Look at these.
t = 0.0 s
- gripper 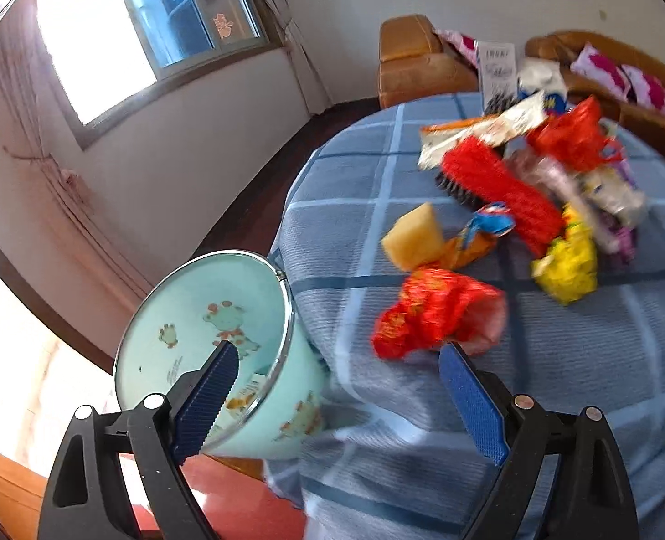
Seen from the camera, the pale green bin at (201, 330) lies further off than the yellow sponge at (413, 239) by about nineteen centimetres.
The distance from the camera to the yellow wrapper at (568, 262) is twelve centimetres.
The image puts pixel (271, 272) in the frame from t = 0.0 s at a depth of twenty-six centimetres.
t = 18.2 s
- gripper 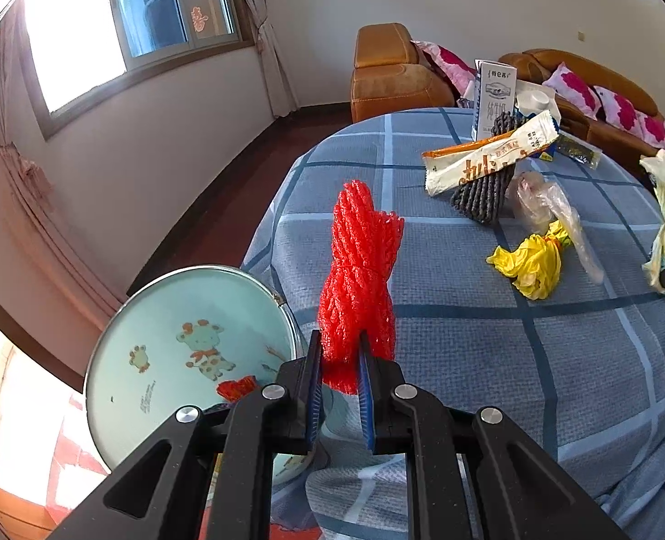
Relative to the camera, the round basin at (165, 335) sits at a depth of twenty-eight centimetres.
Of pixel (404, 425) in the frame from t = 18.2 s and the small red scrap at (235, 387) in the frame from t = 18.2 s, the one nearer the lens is pixel (404, 425) in the frame from t = 18.2 s.
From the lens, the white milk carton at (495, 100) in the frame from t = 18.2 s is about twenty-nine centimetres away.
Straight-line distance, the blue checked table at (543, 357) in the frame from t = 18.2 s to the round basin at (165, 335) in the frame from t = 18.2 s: thirty-six centimetres.
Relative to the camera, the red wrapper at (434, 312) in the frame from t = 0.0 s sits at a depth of twelve centimetres.
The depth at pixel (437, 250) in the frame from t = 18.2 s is twenty-one centimetres.
